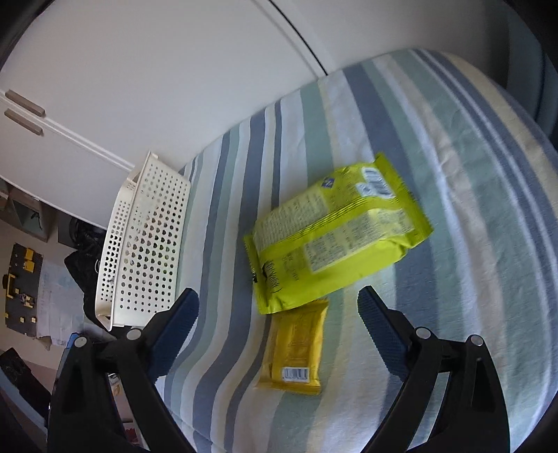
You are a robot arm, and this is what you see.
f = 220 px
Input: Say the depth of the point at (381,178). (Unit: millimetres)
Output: 146 millimetres
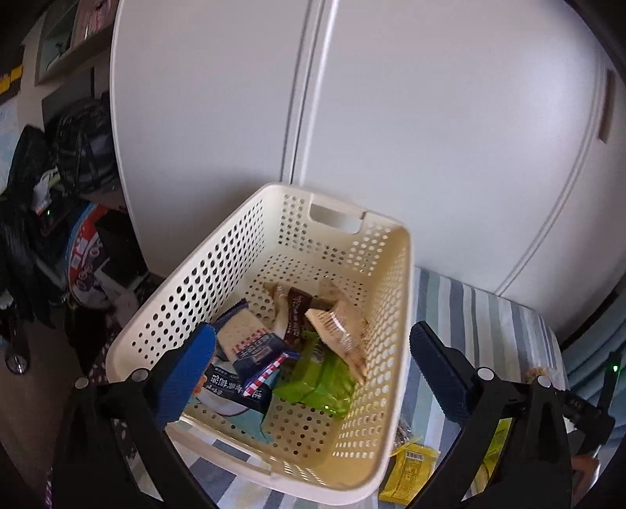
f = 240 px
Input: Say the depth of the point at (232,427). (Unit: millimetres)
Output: 178 millimetres
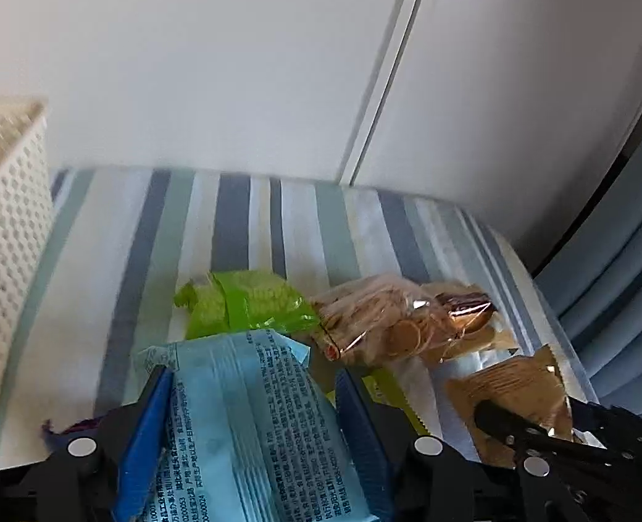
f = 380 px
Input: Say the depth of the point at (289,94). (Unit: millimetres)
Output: 313 millimetres
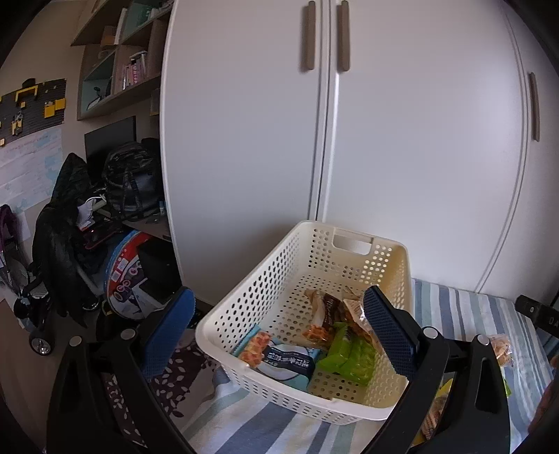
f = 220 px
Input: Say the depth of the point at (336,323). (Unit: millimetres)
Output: 253 millimetres
